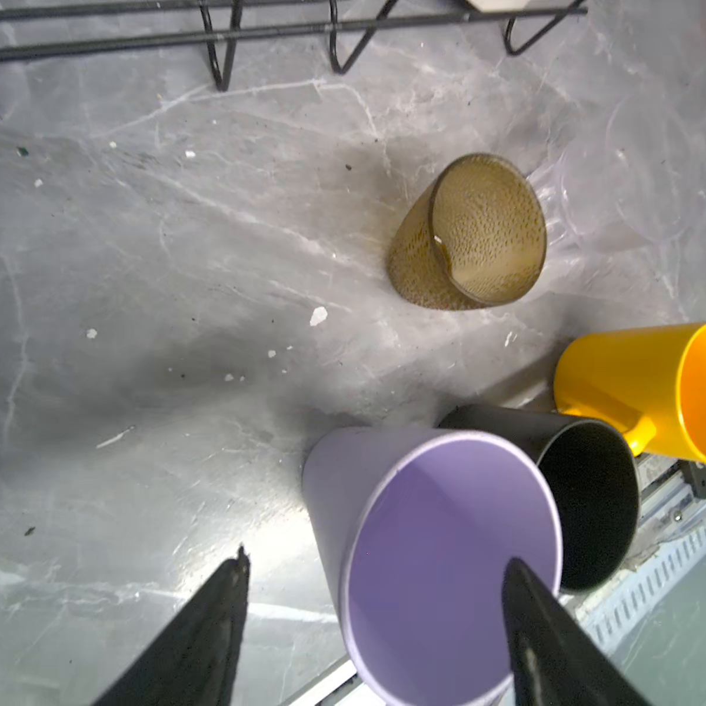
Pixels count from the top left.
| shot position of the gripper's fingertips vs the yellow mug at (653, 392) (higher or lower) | lower |
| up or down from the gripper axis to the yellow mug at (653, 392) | down |
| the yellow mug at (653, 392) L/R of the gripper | right |
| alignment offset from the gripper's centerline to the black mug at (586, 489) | right: 0.127 metres, down: 0.083 metres |
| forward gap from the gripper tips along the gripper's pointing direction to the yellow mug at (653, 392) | 0.135 metres |
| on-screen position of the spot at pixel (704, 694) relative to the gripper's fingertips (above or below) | below |
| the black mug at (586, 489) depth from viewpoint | 0.234 metres |
